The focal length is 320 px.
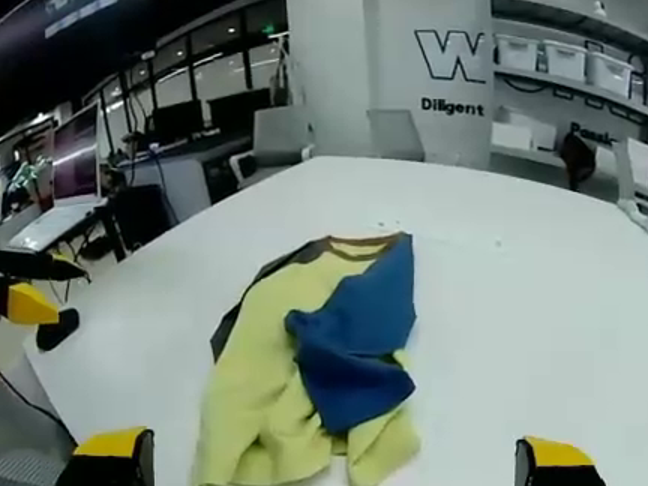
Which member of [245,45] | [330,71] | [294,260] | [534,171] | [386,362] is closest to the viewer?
[386,362]

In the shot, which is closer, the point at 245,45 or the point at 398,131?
the point at 398,131

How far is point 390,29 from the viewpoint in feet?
7.32

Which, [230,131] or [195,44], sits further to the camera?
[195,44]

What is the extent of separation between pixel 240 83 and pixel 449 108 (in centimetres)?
248.1

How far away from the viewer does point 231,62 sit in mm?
3421

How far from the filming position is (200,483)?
0.17 metres

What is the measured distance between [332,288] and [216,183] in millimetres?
2031

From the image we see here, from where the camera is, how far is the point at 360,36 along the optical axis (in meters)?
2.15

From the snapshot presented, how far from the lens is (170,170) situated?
87.20 inches

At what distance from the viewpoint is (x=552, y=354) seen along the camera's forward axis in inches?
10.94

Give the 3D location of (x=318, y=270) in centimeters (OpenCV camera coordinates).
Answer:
(-0.8, 4.1, 46.9)

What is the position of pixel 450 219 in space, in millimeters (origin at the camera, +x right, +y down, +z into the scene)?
(260, -54, 620)

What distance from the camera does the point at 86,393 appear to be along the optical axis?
275 millimetres

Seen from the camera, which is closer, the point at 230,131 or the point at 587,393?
the point at 587,393

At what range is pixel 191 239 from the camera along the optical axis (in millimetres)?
643

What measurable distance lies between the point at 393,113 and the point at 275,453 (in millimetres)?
2200

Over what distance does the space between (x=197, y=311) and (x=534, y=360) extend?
1.431 feet

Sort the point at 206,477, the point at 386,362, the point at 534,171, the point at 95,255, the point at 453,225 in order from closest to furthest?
the point at 206,477
the point at 386,362
the point at 453,225
the point at 534,171
the point at 95,255

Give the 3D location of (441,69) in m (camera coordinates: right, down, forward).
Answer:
(0.949, -1.482, 2.232)

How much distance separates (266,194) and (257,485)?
754mm

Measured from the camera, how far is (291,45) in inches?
92.92

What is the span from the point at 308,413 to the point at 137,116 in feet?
18.40
